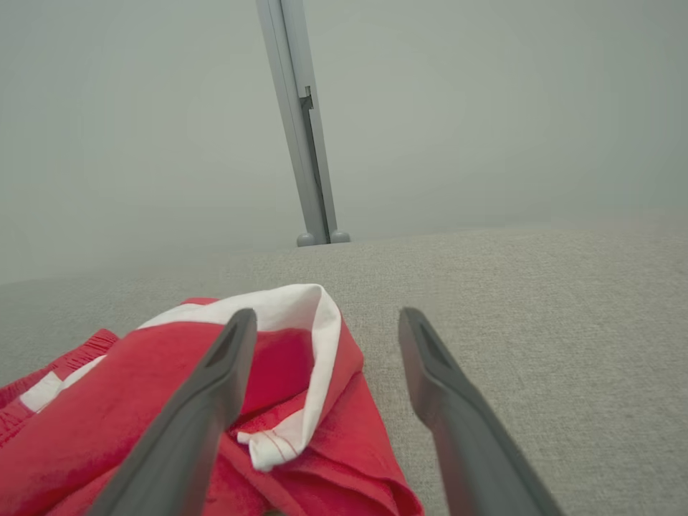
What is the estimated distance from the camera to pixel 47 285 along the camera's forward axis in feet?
1.374

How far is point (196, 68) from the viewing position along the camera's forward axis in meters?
0.610

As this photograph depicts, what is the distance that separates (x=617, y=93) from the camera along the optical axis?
23.02 inches

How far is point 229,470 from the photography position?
0.445ft

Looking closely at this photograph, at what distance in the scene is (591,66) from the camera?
1.872 feet

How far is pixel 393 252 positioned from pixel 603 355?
19.3 cm

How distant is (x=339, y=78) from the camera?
0.605 metres

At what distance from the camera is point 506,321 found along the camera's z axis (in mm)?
247

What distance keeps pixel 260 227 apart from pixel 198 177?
155 millimetres

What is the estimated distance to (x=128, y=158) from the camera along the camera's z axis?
0.689 m

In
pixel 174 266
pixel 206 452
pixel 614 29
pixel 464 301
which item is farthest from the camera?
pixel 614 29

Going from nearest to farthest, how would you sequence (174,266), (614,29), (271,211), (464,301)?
(464,301), (174,266), (614,29), (271,211)

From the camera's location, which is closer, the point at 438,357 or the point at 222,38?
the point at 438,357

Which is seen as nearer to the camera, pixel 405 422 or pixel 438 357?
pixel 438 357

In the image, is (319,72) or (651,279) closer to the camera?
(651,279)

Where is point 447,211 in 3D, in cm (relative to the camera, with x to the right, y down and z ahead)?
(19.6, -8.9, 70.1)

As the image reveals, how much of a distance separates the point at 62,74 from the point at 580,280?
845 mm

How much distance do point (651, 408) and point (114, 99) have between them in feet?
2.705

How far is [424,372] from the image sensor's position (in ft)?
0.270

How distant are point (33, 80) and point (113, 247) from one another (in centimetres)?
34.9

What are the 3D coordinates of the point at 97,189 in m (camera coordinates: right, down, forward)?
(-0.522, -0.146, 0.724)

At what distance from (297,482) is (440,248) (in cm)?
27.1

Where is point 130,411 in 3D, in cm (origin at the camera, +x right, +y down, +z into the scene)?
(-9.0, 6.5, 13.9)
